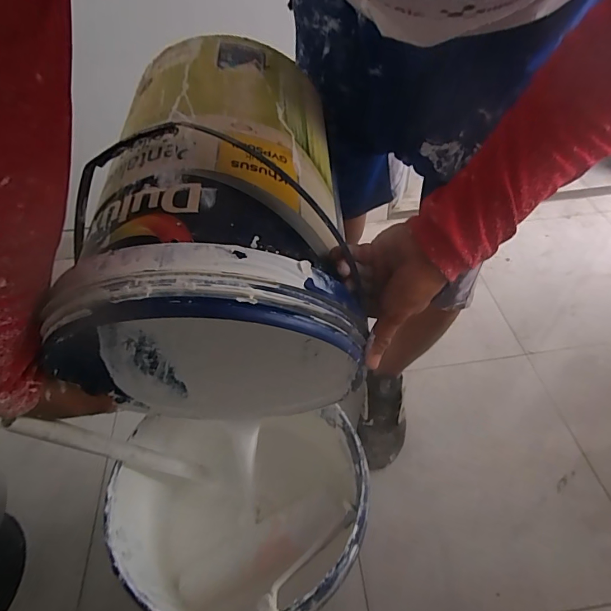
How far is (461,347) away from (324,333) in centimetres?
77.0

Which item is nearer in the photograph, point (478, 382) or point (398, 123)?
point (398, 123)

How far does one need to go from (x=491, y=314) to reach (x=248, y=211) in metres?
0.904

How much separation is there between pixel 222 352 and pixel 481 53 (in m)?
0.460

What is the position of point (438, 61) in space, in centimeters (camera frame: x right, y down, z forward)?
(14.5, -26.5, 44.9)

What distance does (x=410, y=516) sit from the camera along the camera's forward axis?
787 millimetres

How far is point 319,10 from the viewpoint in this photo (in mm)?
512

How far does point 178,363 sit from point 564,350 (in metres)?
0.923

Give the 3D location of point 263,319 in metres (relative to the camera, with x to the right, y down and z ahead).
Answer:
(-0.031, 0.011, 0.299)

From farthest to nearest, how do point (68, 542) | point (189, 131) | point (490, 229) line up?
point (68, 542), point (189, 131), point (490, 229)

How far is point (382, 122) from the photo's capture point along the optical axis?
20.83 inches

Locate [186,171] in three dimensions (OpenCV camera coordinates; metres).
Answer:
(-0.104, -0.116, 0.361)

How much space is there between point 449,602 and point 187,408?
577 mm

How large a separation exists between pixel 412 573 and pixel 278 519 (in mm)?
342

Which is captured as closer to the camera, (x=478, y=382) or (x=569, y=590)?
(x=569, y=590)

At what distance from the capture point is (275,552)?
0.519 metres

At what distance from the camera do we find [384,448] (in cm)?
82.5

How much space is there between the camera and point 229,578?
1.718ft

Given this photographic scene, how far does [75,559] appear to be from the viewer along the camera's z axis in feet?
2.451

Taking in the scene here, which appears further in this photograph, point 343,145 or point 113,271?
point 343,145

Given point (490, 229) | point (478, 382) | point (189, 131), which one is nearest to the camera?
point (490, 229)

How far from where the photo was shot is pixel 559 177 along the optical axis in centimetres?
30.7

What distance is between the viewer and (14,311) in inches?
11.86
